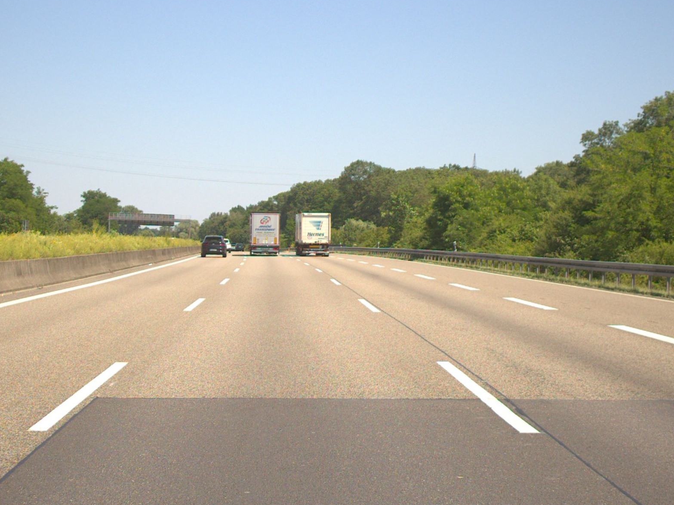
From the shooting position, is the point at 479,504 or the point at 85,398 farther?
the point at 85,398

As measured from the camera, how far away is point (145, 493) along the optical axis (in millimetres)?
8608

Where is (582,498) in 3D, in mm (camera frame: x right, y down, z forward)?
(1425, 1419, 8587)

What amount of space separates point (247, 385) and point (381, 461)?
4967mm

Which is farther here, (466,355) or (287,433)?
(466,355)

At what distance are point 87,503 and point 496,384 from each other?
753 centimetres

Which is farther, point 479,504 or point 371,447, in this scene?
point 371,447

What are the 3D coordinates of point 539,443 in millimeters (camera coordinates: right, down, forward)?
(1490, 1399, 10893)

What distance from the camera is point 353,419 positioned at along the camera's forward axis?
12.2m

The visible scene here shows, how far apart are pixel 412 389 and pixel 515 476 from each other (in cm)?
521

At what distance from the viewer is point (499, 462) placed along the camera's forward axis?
9.95 metres

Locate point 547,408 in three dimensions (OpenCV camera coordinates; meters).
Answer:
(1.85, 1.36, 12.98)

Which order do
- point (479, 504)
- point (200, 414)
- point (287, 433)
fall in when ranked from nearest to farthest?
point (479, 504), point (287, 433), point (200, 414)

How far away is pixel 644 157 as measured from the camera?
58655mm

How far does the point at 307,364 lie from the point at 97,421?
5.64 meters

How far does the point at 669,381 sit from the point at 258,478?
7736mm

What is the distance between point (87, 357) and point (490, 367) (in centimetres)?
485

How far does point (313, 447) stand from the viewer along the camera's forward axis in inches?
411

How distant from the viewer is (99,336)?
21418mm

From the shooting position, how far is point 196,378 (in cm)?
1537

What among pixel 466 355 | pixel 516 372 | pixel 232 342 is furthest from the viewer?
pixel 232 342

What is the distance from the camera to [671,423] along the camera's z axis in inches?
474

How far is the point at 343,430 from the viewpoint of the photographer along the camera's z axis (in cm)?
1151
